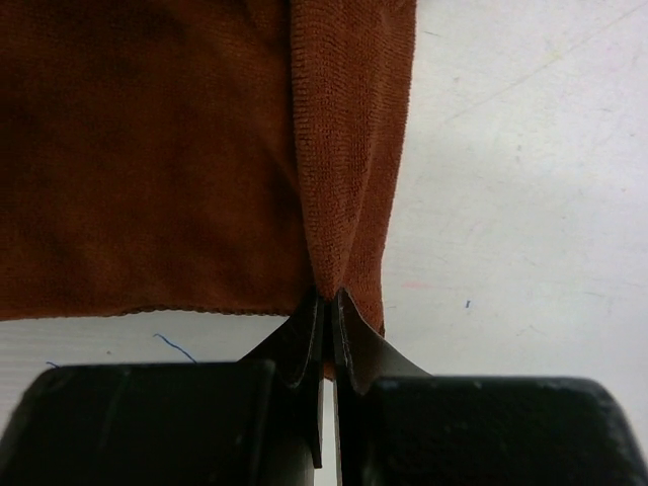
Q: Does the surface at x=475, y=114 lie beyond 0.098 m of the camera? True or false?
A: True.
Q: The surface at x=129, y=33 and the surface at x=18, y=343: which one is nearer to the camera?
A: The surface at x=129, y=33.
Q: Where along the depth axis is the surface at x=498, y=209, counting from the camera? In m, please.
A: About 0.186 m.
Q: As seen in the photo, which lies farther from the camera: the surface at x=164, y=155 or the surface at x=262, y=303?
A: The surface at x=262, y=303.
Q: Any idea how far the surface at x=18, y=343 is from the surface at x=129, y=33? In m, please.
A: About 0.115 m.
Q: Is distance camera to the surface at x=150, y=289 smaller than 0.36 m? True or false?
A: True.
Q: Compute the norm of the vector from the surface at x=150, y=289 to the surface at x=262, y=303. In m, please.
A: About 0.043 m.
